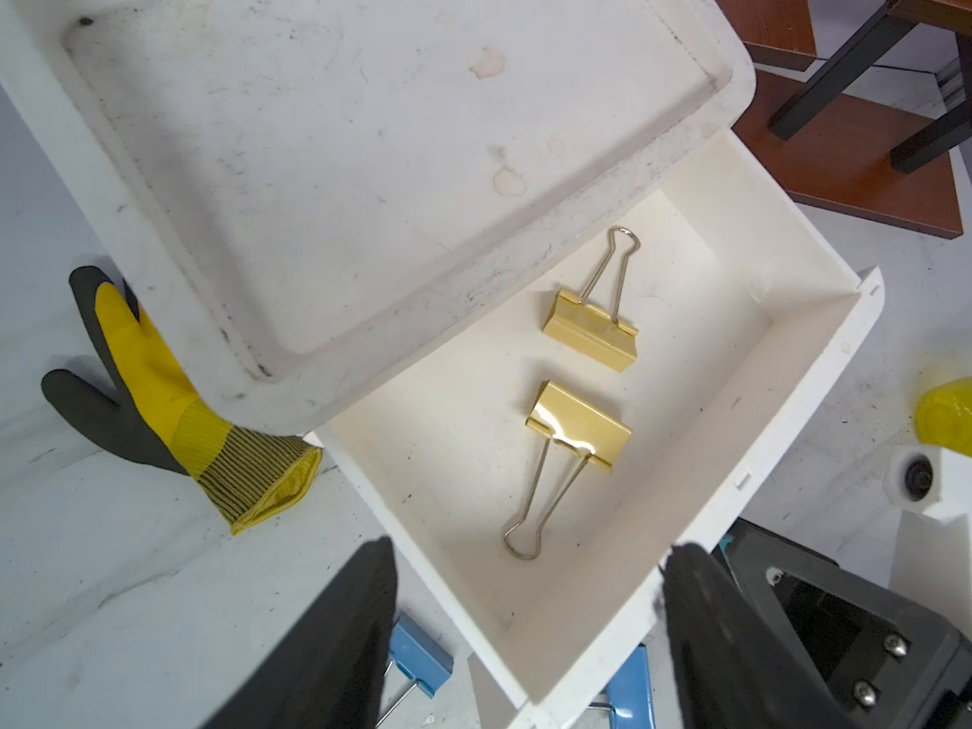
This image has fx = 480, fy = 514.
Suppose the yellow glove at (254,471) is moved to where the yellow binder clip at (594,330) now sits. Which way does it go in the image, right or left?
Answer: right
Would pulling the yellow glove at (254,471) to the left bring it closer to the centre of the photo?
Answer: no
